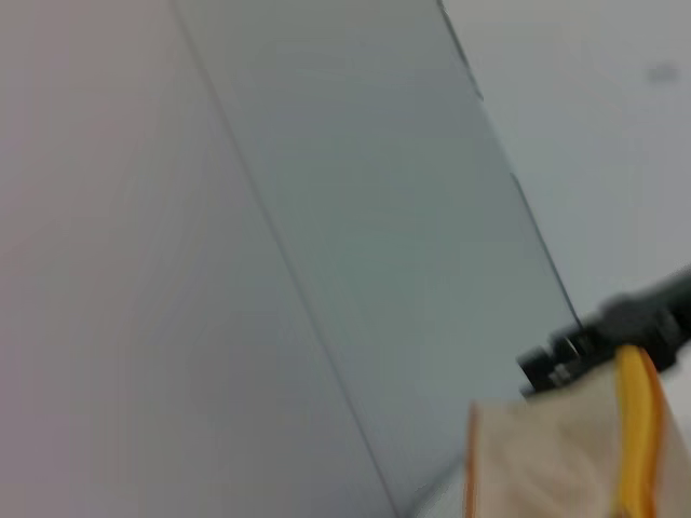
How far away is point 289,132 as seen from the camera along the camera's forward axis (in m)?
0.609

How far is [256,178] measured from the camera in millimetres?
568

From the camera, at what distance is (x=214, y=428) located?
1.568 feet

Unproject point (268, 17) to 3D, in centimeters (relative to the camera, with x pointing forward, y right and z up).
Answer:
(62.8, -6.6, 23.2)

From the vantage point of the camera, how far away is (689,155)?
73.9 centimetres

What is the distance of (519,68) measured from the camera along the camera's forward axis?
81.6cm

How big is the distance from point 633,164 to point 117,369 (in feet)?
2.039

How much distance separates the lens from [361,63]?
2.312 feet

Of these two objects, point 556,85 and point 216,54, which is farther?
point 556,85

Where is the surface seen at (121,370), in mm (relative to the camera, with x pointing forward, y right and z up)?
(444, -145, -73)

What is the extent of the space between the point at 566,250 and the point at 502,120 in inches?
7.30

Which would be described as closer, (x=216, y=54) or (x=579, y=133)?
(x=216, y=54)

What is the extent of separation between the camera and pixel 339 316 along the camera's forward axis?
58.9cm

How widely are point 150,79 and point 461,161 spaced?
394 millimetres

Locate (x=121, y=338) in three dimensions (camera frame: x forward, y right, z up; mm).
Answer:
(450, -147, -52)

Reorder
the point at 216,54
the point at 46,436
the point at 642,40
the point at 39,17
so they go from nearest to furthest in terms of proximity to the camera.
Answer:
1. the point at 46,436
2. the point at 39,17
3. the point at 216,54
4. the point at 642,40

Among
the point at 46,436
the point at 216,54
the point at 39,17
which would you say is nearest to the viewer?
the point at 46,436

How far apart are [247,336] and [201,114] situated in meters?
0.187

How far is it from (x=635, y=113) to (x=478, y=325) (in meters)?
0.305

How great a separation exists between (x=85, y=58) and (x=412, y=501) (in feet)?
1.490

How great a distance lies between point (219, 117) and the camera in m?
0.559

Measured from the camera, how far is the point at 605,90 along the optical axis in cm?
77.1

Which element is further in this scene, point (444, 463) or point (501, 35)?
point (501, 35)
